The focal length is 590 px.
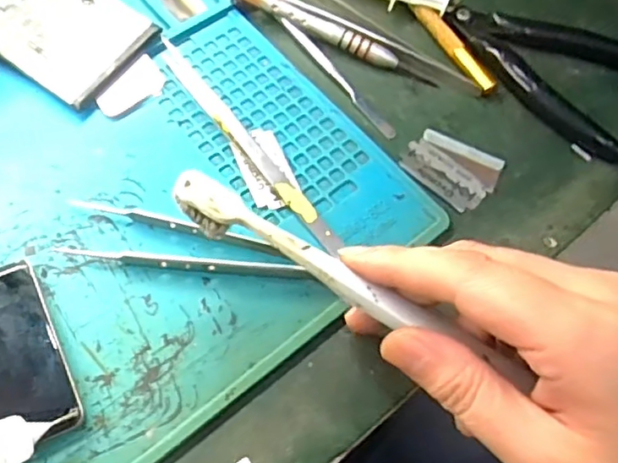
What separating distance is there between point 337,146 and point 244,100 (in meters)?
0.051

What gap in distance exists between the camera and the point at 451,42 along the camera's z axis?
329 mm

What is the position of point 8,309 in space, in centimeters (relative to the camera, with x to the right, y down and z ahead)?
(-11.9, 3.1, 21.7)

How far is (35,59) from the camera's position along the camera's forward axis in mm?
268

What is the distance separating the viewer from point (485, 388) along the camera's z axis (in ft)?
0.669

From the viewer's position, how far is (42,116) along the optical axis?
26.5 centimetres

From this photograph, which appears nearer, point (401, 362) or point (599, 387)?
point (599, 387)

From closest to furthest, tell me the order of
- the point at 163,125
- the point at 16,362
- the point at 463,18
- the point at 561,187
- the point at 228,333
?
1. the point at 16,362
2. the point at 228,333
3. the point at 163,125
4. the point at 561,187
5. the point at 463,18

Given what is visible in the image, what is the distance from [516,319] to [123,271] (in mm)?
149

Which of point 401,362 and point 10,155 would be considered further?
point 10,155

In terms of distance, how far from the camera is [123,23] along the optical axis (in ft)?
0.935

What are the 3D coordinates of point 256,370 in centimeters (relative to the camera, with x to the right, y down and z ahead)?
(-2.1, 5.6, 23.5)

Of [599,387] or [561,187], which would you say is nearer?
[599,387]

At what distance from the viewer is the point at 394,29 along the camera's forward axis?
333 millimetres

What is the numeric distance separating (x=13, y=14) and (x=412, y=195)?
0.214 m

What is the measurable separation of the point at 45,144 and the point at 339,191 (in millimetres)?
139

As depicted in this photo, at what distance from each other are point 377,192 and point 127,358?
136 mm

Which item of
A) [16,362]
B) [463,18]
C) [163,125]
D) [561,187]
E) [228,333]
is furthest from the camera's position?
[463,18]

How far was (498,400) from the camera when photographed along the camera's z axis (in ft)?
0.664

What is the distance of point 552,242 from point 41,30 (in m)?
0.260

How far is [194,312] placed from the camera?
0.790ft

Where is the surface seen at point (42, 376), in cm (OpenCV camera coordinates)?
(-10.1, 5.6, 21.1)

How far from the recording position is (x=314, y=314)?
24.9 cm
